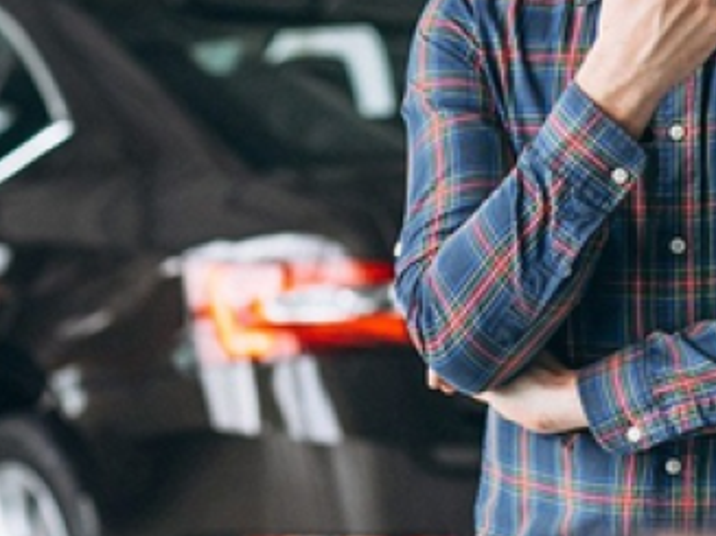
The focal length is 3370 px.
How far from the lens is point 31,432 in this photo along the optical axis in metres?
6.53

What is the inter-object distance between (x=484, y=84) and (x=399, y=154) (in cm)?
327

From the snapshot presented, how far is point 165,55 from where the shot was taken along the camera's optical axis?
21.8ft

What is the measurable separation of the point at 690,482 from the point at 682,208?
242 mm

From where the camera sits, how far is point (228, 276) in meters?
6.02

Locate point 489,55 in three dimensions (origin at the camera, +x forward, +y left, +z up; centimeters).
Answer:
(296, -12, 19)

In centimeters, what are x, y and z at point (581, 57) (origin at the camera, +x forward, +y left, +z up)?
(294, -19, 18)

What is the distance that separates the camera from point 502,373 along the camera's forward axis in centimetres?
288

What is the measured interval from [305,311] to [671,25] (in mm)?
3119

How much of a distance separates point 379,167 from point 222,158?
0.34 metres

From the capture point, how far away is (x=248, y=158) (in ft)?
20.5

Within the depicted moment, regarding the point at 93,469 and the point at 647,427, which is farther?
the point at 93,469

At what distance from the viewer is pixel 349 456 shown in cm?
584

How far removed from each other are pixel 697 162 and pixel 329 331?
9.83 ft

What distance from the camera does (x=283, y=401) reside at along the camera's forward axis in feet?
19.4

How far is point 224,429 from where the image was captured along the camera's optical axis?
6007 millimetres

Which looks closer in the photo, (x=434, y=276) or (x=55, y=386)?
(x=434, y=276)

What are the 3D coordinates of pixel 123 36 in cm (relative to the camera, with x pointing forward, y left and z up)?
(674, 47, 46)

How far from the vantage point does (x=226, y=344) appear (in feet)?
19.7

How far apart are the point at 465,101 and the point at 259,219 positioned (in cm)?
308

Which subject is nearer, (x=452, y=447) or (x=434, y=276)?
(x=434, y=276)
